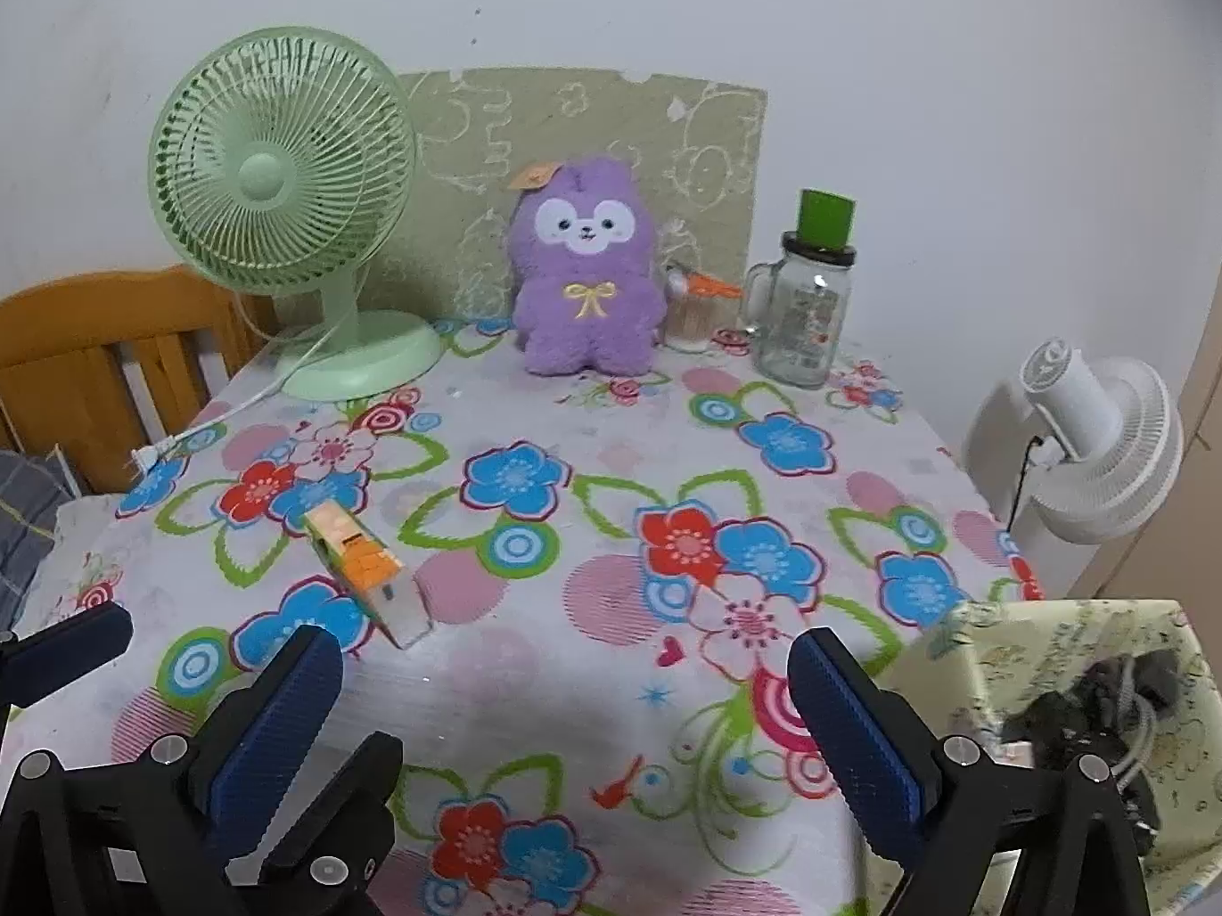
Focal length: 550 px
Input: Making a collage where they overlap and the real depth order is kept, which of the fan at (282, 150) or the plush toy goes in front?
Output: the fan
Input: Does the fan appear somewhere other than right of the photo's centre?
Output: yes
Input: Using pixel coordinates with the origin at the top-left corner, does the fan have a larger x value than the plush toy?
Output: no
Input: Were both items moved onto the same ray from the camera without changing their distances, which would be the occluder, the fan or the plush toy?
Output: the fan
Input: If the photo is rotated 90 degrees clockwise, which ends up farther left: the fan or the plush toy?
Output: the plush toy
